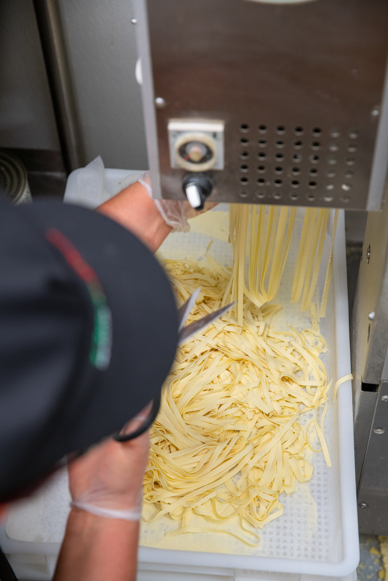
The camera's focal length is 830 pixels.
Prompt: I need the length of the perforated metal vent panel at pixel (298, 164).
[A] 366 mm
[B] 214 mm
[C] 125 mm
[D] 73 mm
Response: [C] 125 mm

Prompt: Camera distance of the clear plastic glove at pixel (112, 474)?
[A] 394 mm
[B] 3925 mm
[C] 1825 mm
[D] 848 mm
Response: [D] 848 mm

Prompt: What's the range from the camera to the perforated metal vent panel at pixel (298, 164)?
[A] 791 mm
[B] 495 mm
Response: [A] 791 mm

